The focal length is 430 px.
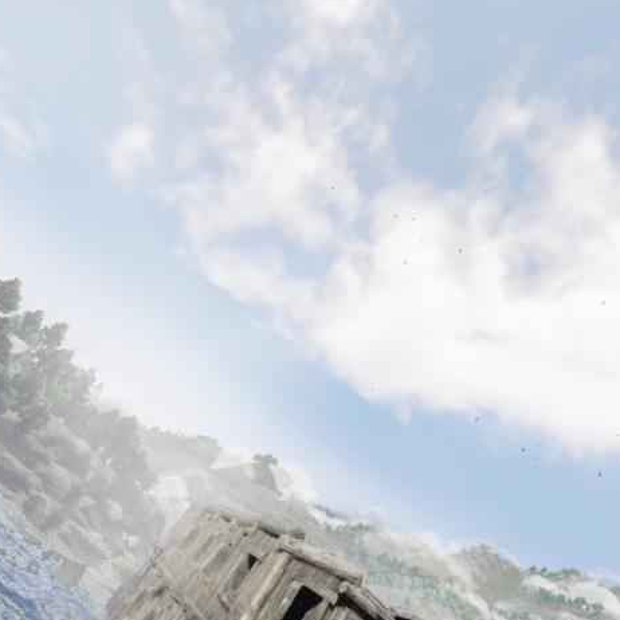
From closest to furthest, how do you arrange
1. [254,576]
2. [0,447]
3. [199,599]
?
[254,576]
[199,599]
[0,447]

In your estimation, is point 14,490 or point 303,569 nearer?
point 303,569

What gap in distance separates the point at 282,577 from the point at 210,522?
713 cm

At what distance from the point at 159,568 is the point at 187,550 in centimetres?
147

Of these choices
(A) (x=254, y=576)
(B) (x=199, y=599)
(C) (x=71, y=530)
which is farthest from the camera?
(C) (x=71, y=530)

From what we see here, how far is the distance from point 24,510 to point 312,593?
58310 mm

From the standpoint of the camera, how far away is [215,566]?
1279cm

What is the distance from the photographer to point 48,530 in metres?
50.9

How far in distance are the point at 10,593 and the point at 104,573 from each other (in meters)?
29.2

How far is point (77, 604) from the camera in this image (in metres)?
33.9

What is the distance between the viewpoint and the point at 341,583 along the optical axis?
10.5 meters

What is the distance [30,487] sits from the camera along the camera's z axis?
247 feet

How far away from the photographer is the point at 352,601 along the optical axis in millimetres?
10159

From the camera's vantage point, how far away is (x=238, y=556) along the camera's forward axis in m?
11.7

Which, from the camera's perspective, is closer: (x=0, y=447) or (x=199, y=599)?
(x=199, y=599)

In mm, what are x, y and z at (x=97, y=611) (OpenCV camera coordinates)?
(-18333, 26042, 34850)

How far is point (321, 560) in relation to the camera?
1042cm

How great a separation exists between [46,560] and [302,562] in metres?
42.0

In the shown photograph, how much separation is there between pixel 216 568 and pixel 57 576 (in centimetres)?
3718

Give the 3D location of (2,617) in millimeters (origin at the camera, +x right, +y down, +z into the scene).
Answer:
(-17910, 17967, 23422)

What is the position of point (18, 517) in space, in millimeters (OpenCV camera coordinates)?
(-34232, 24476, 48127)

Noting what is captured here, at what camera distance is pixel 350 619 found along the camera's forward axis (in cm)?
1005

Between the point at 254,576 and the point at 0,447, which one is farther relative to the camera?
the point at 0,447
